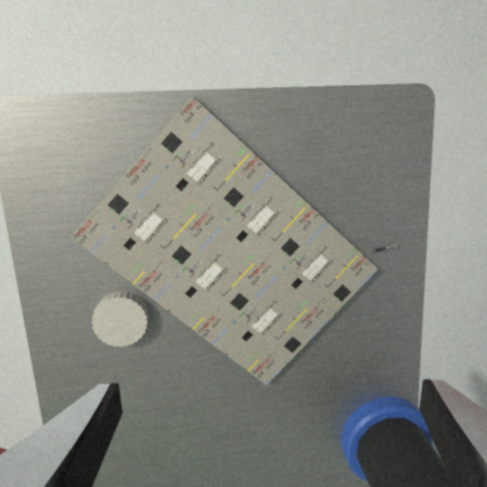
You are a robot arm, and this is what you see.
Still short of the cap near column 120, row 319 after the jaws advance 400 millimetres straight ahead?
nope
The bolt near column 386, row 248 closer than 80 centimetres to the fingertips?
yep
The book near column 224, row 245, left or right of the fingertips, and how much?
3.7 centimetres left
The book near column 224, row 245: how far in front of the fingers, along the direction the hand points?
28.3 centimetres
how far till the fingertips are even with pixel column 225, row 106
30.5 centimetres
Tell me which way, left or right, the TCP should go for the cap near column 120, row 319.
left
